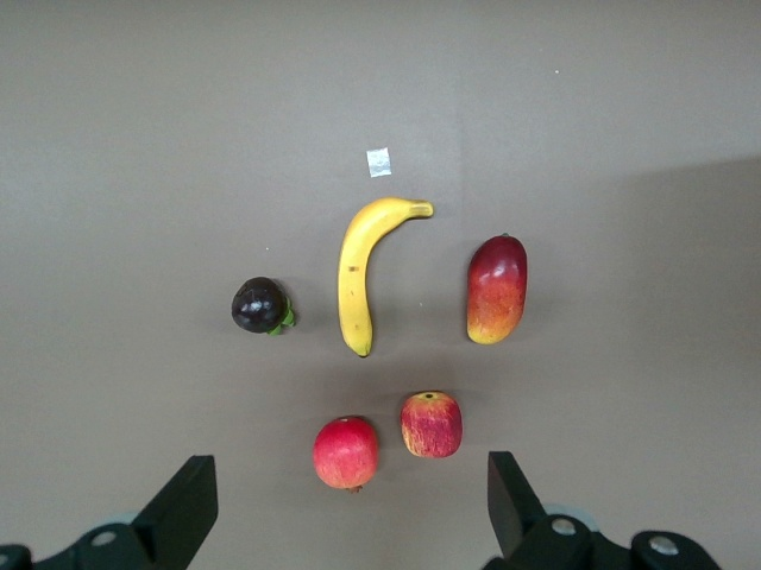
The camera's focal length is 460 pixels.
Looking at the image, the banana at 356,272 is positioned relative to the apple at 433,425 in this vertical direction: up.
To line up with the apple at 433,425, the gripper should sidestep right.
